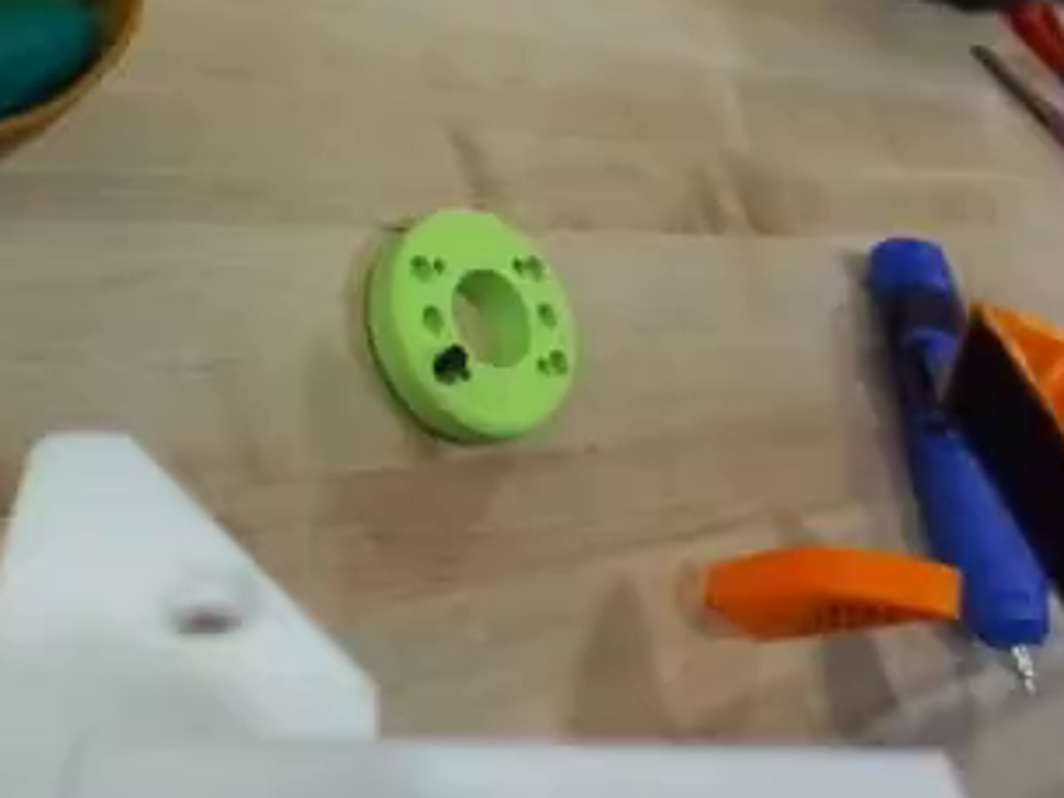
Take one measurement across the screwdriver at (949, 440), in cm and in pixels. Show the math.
Physical span ≈ 23.3 cm
Opposite edges: (889, 240), (1025, 688)
Apparent span = √((1025 − 889)² + (688 − 240)²) = 468 px
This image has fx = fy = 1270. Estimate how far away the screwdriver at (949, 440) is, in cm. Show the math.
Distance = focal length × physical span ÷ apparent span = 1270 × 23.3 ÷ 468 = 63.2 cm
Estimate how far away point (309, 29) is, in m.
0.49
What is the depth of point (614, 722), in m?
0.47
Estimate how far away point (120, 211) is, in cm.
41.9
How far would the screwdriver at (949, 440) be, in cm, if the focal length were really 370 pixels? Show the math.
Distance = focal length × physical span ÷ apparent span = 370 × 23.3 ÷ 468 = 18.4 cm
